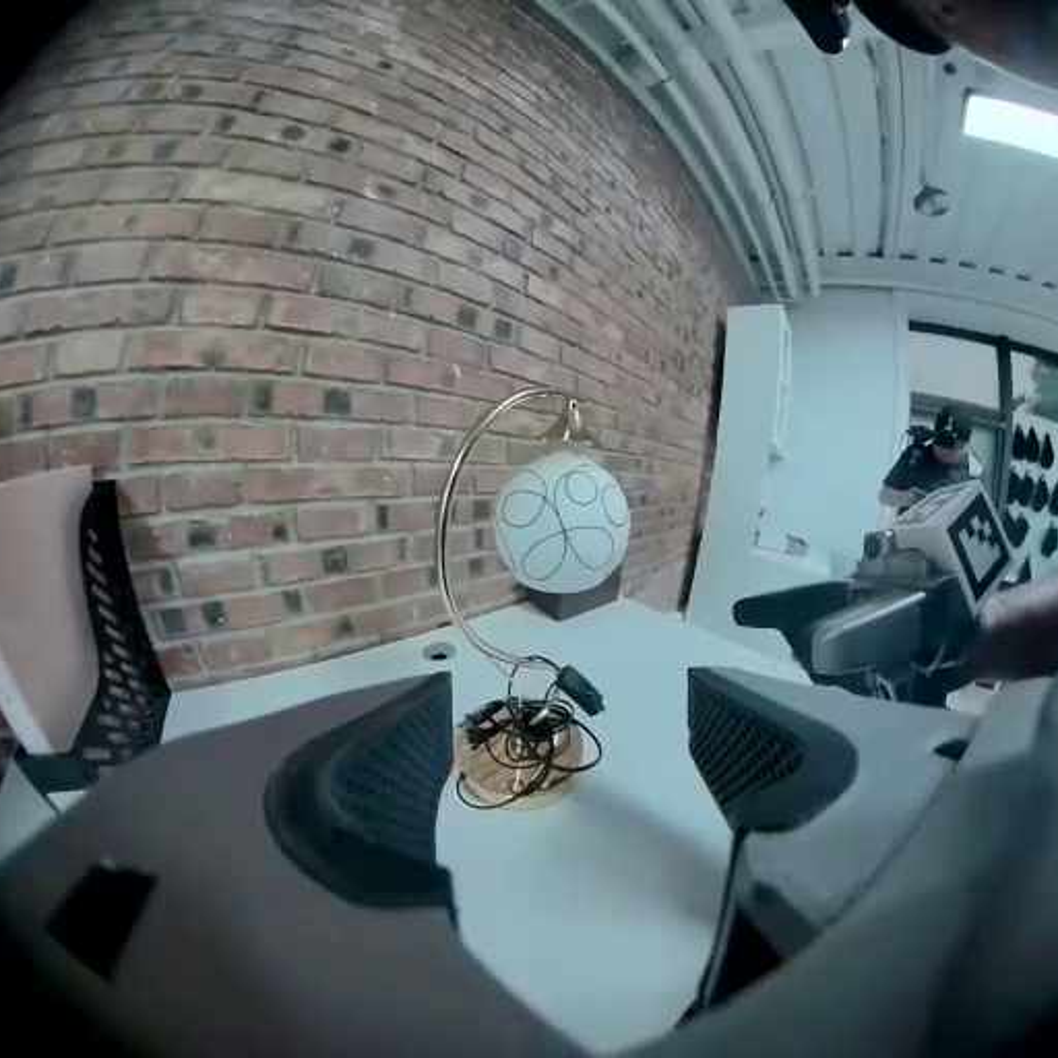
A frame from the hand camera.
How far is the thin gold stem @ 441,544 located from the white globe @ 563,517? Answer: Approximately 95 mm.
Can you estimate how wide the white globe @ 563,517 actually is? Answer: That'd be about 118 mm.
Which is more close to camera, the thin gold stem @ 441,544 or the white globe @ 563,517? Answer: The thin gold stem, by the look of it.
